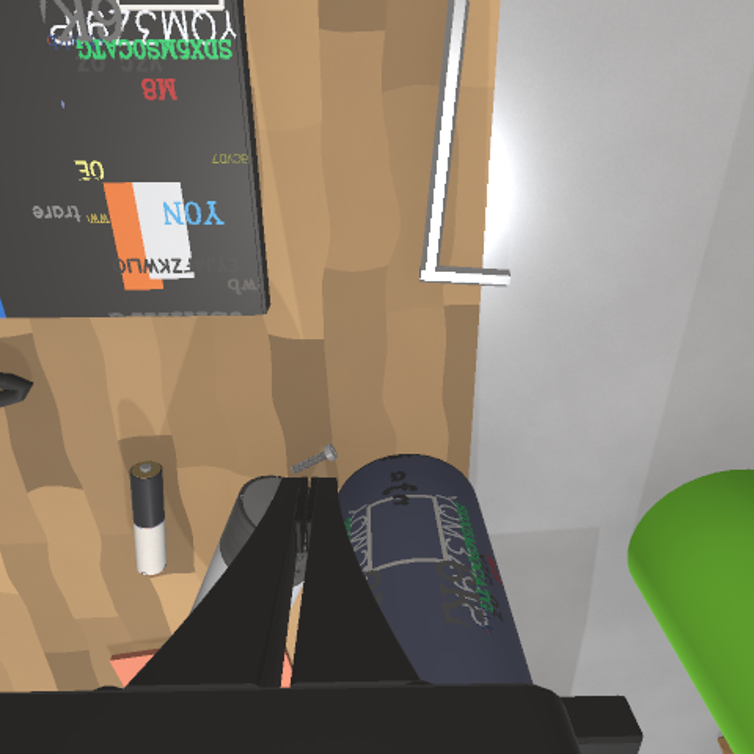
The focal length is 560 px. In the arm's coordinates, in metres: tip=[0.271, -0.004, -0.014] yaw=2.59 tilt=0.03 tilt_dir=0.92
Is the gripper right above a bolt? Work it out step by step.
Bolt: at (316, 459)
Going straight down, the gripper lands at: (326, 362)
Gap right in the image ≈ -0.004 m
Gap up in the image ≈ -0.035 m
Image right, in the arm's axes = (cos(yaw), sin(yaw)) = (cos(2.59), sin(2.59)) = (-0.852, 0.524)
Image up, in the arm's axes = (-sin(yaw), cos(yaw)) = (-0.524, -0.852)
Move = gap right × image right + gap up × image up = -0.004 × (-0.852, 0.524) + (-0.035) × (-0.524, -0.852) = (0.022, 0.028) m
New position = tip + move = (0.271, -0.004) + (0.022, 0.028) = (0.293, 0.024) m
Distance to move = √(0.022² + 0.028²) = 0.036 m
Lined up (within 0.02 m)? 0.036 ≥ 0.02, so no
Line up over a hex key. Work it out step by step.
Hex key: at (443, 162)
Going straight down, the gripper lands at: (326, 362)
Gap right in the image ≈ 0.033 m
Gap up in the image ≈ 0.061 m
Image right, in the arm's axes = (cos(yaw), sin(yaw)) = (cos(2.59), sin(2.59)) = (-0.852, 0.524)
Image up, in the arm's axes = (-sin(yaw), cos(yaw)) = (-0.524, -0.852)
Move = gap right × image right + gap up × image up = 0.033 × (-0.852, 0.524) + 0.061 × (-0.524, -0.852) = (-0.060, -0.035) m
New position = tip + move = (0.271, -0.004) + (-0.060, -0.035) = (0.211, -0.039) m
Distance to move = √((-0.060)² + (-0.035)²) = 0.069 m
Lined up to begin with (within 0.02 m)? 0.069 ≥ 0.02, so no
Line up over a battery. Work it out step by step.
Battery: at (148, 517)
Going straight down, the gripper lands at: (326, 362)
Gap right in the image ≈ -0.063 m
Gap up in the image ≈ -0.055 m
Image right, in the arm's axes = (cos(yaw), sin(yaw)) = (cos(2.59), sin(2.59)) = (-0.852, 0.524)
Image up, in the arm's axes = (-sin(yaw), cos(yaw)) = (-0.524, -0.852)
Move = gap right × image right + gap up × image up = -0.063 × (-0.852, 0.524) + (-0.055) × (-0.524, -0.852) = (0.082, 0.014) m
New position = tip + move = (0.271, -0.004) + (0.082, 0.014) = (0.353, 0.010) m
Distance to move = √(0.082² + 0.014²) = 0.083 m
Lined up to begin with (within 0.02 m)? 0.083 ≥ 0.02, so no
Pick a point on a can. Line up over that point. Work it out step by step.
Can: at (432, 569)
Going straight down, the gripper lands at: (326, 362)
Gap right in the image ≈ 0.029 m
Gap up in the image ≈ -0.032 m
Image right, in the arm's axes = (cos(yaw), sin(yaw)) = (cos(2.59), sin(2.59)) = (-0.852, 0.524)
Image up, in the arm's axes = (-sin(yaw), cos(yaw)) = (-0.524, -0.852)
Move = gap right × image right + gap up × image up = 0.029 × (-0.852, 0.524) + (-0.032) × (-0.524, -0.852) = (-0.008, 0.042) m
New position = tip + move = (0.271, -0.004) + (-0.008, 0.042) = (0.263, 0.038) m
Distance to move = √((-0.008)² + 0.042²) = 0.043 m
Lined up to begin with (within 0.02 m)? 0.043 ≥ 0.02, so no
